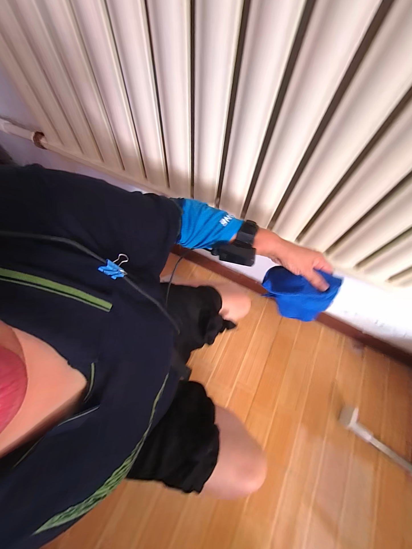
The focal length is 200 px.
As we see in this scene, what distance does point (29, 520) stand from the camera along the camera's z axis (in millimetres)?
183

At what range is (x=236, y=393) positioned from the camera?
820mm

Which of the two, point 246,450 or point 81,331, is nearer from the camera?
point 81,331

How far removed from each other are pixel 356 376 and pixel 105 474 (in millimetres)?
1042

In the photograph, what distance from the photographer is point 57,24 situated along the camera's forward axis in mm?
403

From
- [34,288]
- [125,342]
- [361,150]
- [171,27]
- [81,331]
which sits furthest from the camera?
[171,27]

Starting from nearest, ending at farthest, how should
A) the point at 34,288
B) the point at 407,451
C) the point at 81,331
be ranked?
the point at 34,288 → the point at 81,331 → the point at 407,451

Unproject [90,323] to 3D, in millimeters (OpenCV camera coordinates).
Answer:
(-117, 50, 201)

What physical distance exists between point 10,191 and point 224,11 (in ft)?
1.551

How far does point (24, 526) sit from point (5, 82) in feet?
3.989

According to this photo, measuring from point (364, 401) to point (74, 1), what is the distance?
57.12 inches

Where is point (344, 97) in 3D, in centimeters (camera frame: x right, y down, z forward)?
(21.4, -27.3, 30.5)

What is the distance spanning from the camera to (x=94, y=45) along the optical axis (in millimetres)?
413

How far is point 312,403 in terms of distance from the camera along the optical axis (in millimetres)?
863

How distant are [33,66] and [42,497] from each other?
0.843m

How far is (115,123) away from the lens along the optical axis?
53.8cm

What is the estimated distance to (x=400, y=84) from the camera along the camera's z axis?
0.886ft

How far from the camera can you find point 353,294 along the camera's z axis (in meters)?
0.776

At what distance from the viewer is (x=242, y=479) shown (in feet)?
1.342

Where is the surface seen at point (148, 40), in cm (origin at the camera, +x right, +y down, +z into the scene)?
(-11.3, -46.3, 39.0)

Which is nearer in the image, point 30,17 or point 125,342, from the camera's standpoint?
point 125,342

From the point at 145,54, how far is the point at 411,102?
0.475 meters

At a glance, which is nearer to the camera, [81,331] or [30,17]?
[81,331]
